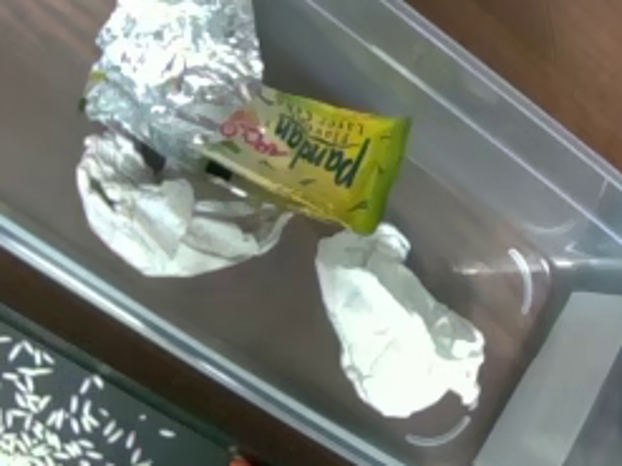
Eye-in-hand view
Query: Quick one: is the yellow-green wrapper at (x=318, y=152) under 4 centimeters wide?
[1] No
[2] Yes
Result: 1
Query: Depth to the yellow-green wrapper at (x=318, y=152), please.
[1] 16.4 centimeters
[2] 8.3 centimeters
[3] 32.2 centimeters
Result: 3
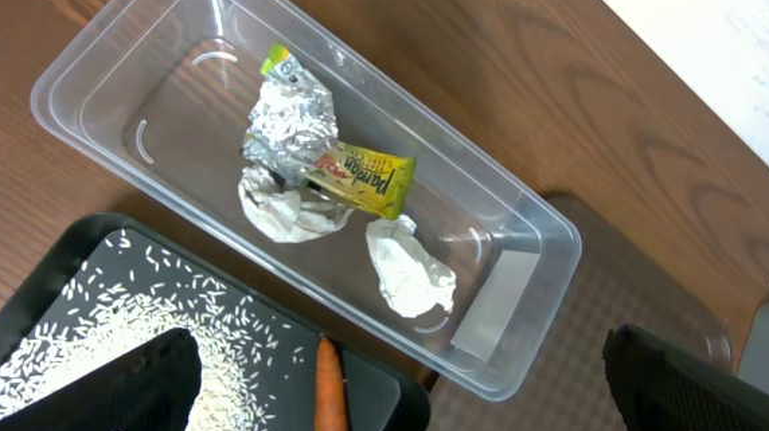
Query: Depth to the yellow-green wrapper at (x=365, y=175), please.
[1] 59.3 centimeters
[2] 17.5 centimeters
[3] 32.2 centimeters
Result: 3
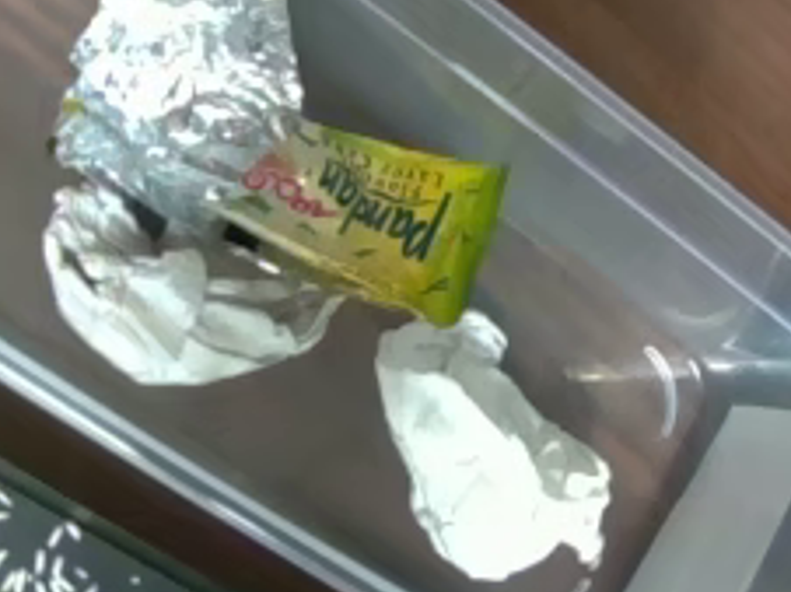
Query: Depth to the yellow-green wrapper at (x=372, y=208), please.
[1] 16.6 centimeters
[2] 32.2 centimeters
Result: 2
